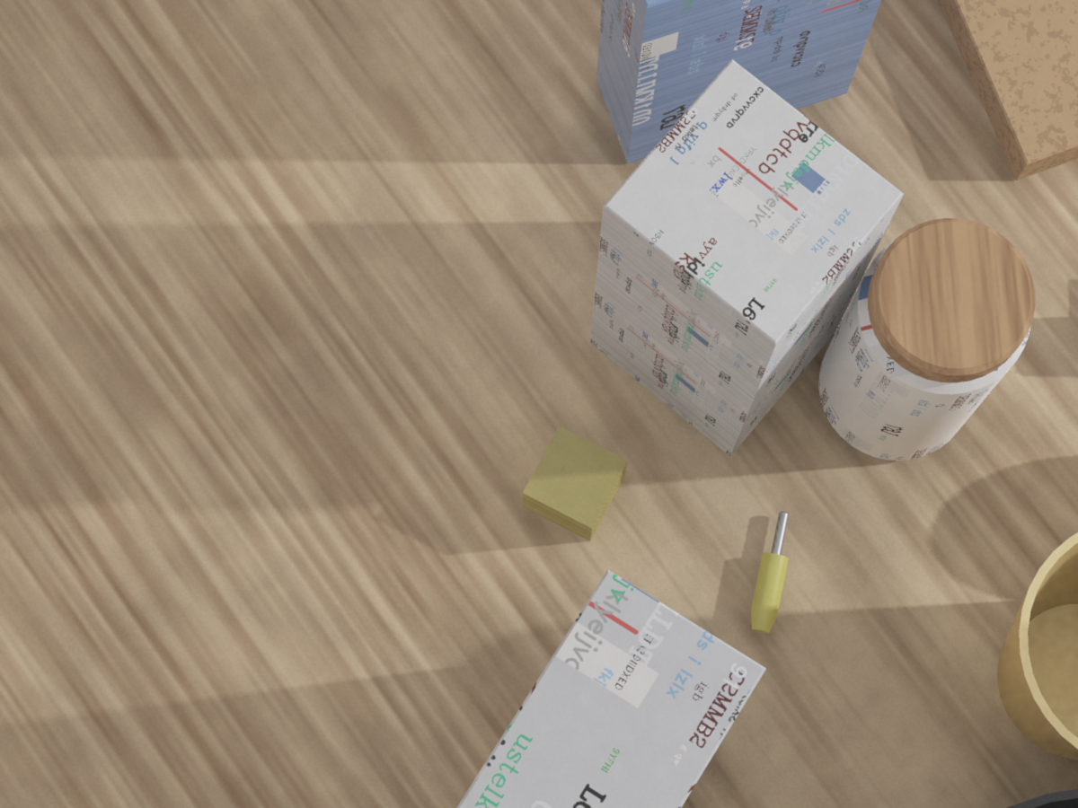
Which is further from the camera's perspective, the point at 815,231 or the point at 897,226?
the point at 897,226

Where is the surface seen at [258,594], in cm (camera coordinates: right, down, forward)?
(-11.1, 7.5, 93.0)

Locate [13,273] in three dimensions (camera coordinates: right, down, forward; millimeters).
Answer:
(-214, -53, 959)

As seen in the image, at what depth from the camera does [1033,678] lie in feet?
2.667

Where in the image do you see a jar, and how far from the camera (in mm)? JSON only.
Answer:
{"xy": [926, 338], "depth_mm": 807}

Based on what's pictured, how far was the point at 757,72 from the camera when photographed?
0.912m

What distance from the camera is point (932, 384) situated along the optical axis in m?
0.821

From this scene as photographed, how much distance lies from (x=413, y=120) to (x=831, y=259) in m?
0.261

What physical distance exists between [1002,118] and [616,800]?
1.246ft

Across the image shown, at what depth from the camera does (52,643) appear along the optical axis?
925mm

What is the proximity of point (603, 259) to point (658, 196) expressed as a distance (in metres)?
0.060

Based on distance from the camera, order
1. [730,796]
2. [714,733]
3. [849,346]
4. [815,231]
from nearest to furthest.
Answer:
[714,733], [815,231], [849,346], [730,796]

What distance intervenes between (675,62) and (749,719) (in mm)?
256

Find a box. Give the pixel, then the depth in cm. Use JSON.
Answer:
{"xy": [734, 255], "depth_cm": 77.1}

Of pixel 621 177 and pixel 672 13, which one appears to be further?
pixel 621 177

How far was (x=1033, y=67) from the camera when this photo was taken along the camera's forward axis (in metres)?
0.956

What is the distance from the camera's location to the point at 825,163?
778 millimetres

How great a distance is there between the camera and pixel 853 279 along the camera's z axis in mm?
848

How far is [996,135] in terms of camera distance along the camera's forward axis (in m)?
0.972
